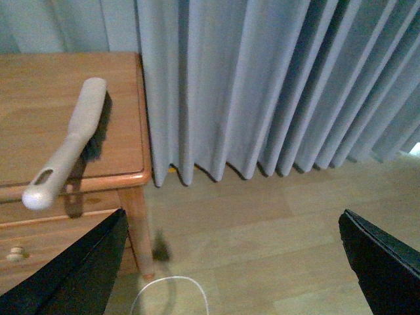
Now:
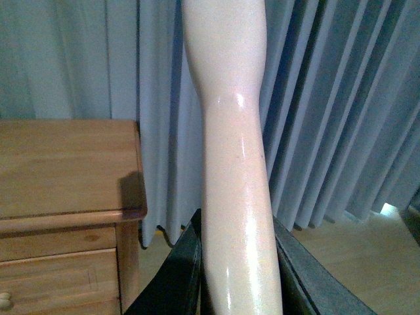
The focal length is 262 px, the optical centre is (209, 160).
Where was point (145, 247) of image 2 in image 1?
[158, 186]
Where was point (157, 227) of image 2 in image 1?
[170, 165]
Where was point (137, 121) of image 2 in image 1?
[139, 53]
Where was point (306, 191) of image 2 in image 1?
[331, 131]
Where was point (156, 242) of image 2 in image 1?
[170, 181]
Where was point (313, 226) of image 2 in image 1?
[333, 166]
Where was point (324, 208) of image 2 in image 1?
[348, 148]
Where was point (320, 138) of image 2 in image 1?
[357, 72]
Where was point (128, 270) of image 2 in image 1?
[136, 227]
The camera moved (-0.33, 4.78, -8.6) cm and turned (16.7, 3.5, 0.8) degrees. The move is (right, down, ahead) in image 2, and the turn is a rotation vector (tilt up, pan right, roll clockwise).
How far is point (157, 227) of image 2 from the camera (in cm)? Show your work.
Match in image 1: (170, 165)
Lens distortion: small
With the camera's turn undone = (170, 165) rotated by (-16.7, -3.5, -0.8) degrees = (152, 245)
Shift in y = 245 - 227 = 18 px
Pixels from centre = 245 - 160 = 85 px
Depth = (focal length × move down - pixels from centre × move ahead) / shift = (262 × 4.78 - 85 × (-8.6)) / 18 = (1252.36 - (-731)) / 18 = 1983.36 / 18 = 110.2 cm
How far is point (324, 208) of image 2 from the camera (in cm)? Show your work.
Match in image 1: (348, 148)
Lens distortion: small
With the camera's turn undone = (348, 148) rotated by (-16.7, -3.5, -0.8) degrees = (332, 223)
Shift in y = 223 - 208 = 15 px
Pixels from centre = 223 - 160 = 63 px
Depth = (focal length × move down - pixels from centre × move ahead) / shift = (262 × 4.78 - 63 × (-8.6)) / 15 = (1252.36 - (-541.8)) / 15 = 1794.16 / 15 = 119.6 cm
